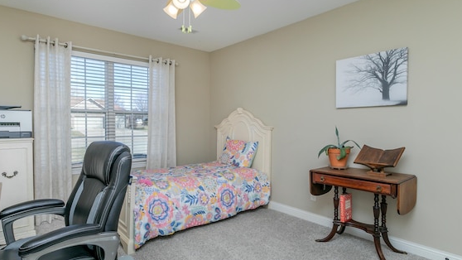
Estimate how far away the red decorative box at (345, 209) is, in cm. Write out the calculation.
Edges: (345, 193), (346, 222)
Physical span ≈ 28.6 cm
Span in pixels = √((346 − 345)² + (222 − 193)²) = 29 px
Focal length ≈ 260 px
Distance = focal length × physical span ÷ span in pixels = 260 × 28.6 ÷ 29 = 256.4 cm
